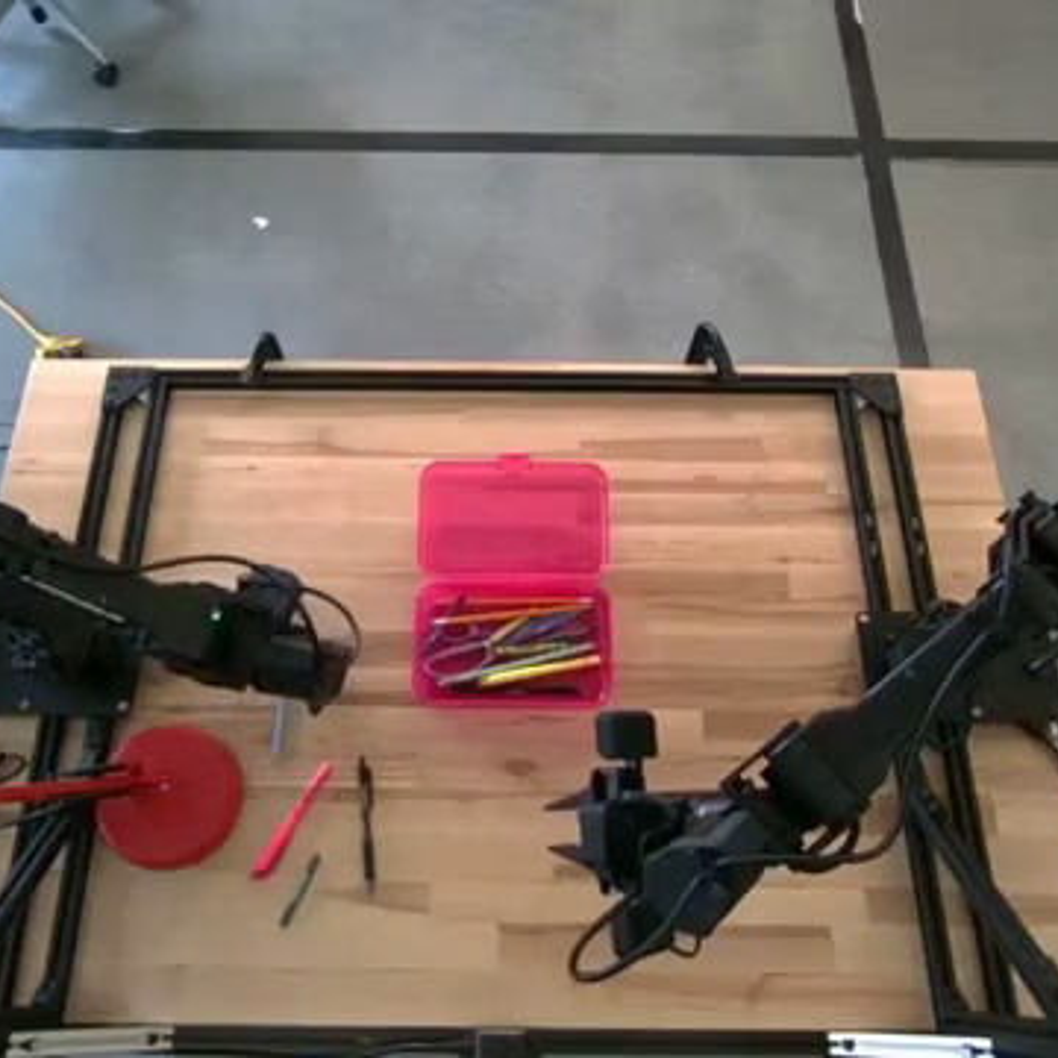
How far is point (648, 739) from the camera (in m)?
0.766
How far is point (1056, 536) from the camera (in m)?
0.669
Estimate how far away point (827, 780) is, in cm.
63.1
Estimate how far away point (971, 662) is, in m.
0.626
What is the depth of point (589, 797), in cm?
76.2
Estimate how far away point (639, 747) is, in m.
0.753
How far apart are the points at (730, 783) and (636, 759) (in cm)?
11.9
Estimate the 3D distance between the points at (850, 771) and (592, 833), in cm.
18.6
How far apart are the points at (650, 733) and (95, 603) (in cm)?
46.0
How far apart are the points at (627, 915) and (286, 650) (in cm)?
36.4
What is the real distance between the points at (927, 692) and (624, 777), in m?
0.239
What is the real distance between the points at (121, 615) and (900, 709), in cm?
59.3
